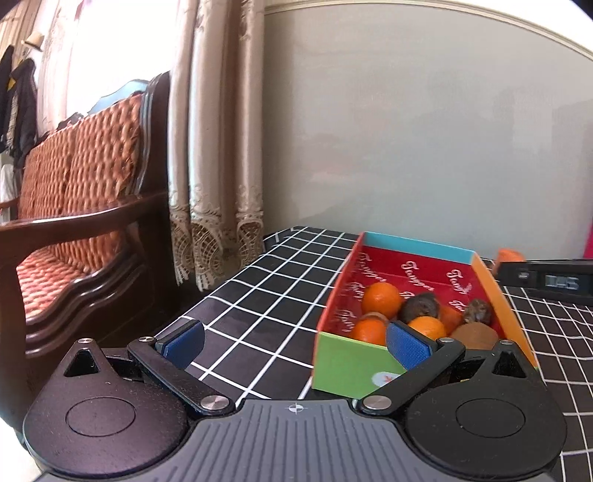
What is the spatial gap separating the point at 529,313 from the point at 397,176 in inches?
14.44

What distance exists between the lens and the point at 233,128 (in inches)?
21.19

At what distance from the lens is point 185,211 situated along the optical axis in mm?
545

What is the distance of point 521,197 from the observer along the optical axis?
1.394 feet

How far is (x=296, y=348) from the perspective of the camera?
0.24m

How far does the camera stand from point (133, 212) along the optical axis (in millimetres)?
526

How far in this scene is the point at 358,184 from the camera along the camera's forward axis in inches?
22.35

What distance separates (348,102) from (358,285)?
398 mm

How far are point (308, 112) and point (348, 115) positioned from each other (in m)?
0.09

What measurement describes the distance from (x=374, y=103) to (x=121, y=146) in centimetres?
62.8

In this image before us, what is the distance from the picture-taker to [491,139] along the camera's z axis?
1.374 feet

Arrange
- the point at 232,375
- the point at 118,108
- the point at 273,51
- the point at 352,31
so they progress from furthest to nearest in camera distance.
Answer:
the point at 118,108, the point at 273,51, the point at 352,31, the point at 232,375

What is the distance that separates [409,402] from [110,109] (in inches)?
36.60

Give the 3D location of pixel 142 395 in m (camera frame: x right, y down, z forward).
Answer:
(-0.040, 0.036, 0.057)

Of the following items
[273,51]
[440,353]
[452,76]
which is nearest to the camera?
[440,353]

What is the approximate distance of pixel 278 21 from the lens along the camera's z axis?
0.49 metres

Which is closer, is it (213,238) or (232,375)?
(232,375)

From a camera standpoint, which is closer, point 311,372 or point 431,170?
point 311,372

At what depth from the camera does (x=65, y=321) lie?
41.9 centimetres

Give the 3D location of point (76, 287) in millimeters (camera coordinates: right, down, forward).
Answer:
(-488, 72, 468)

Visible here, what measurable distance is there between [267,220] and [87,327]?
0.50 m

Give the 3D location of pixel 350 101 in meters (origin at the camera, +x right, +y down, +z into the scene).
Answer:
(0.115, -0.324, 0.511)

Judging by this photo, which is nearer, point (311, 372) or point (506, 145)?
point (311, 372)
